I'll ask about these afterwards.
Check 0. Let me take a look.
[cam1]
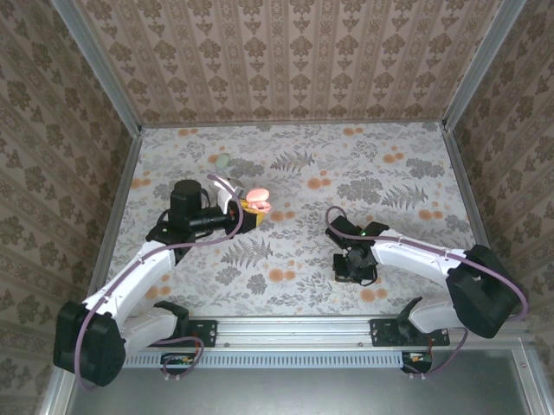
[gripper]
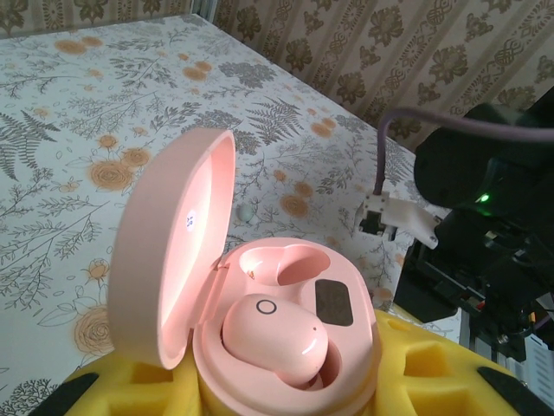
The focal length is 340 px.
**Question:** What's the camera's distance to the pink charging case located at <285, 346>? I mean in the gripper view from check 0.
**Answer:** 7.0 cm

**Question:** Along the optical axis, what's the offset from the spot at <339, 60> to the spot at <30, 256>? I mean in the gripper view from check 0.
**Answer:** -43.9 cm

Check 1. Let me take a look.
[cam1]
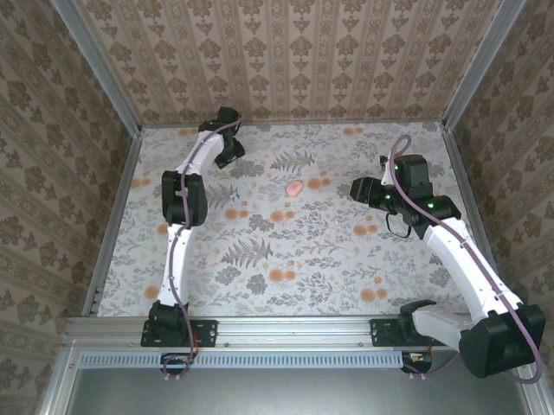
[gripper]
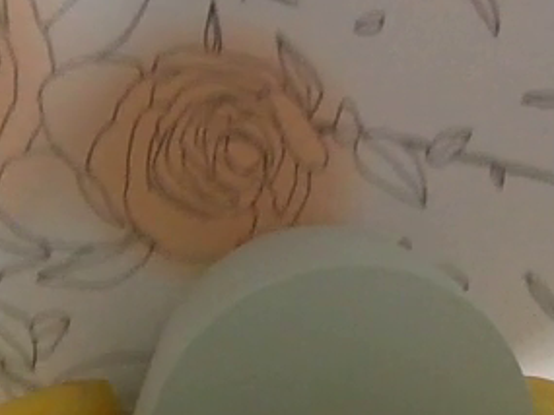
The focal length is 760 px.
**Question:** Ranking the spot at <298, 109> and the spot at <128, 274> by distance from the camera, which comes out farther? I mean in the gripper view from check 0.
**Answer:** the spot at <298, 109>

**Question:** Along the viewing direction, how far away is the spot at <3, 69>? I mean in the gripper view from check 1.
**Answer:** 8.8 cm

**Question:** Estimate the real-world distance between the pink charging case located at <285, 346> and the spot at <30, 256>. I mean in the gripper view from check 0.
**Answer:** 29.9 cm

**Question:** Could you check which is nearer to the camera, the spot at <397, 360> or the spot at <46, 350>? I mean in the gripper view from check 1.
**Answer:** the spot at <397, 360>

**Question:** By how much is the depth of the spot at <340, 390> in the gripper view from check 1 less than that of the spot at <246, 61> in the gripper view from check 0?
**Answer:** 61.1 cm

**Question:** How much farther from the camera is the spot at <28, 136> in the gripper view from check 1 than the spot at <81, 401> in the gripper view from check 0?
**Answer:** 3.0 cm

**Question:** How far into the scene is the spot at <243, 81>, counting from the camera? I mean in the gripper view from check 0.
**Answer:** 61.8 cm

